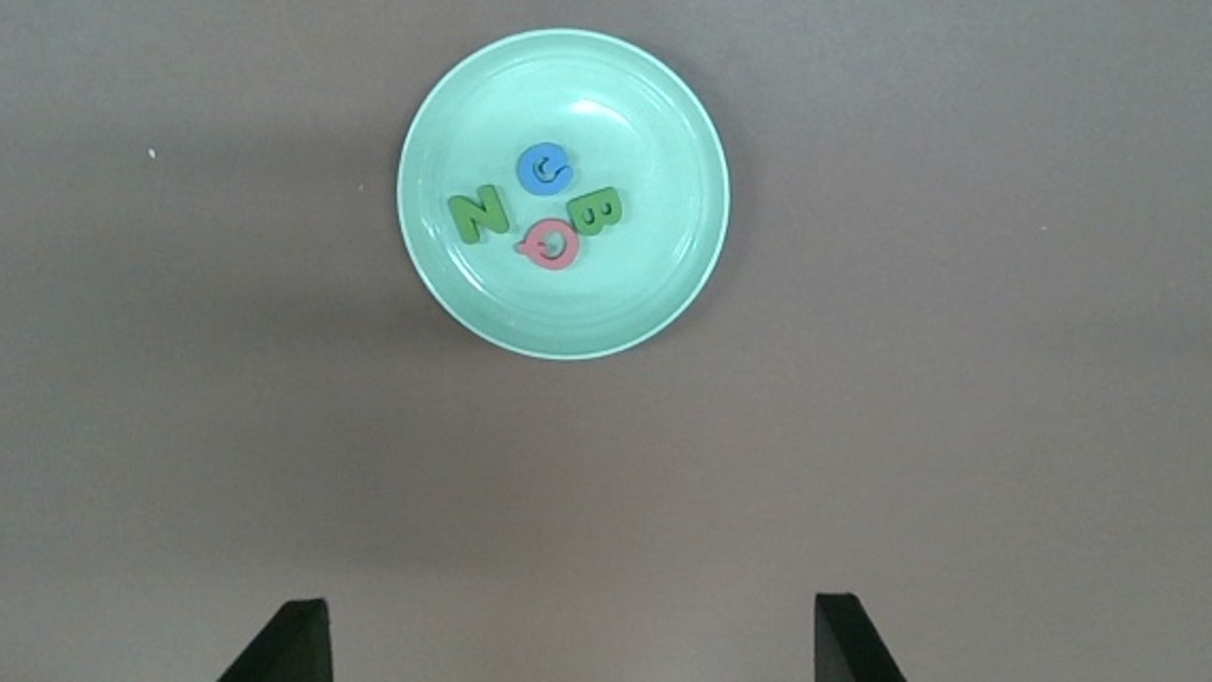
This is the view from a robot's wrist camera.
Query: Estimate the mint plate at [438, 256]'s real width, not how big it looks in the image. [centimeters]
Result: 19.8
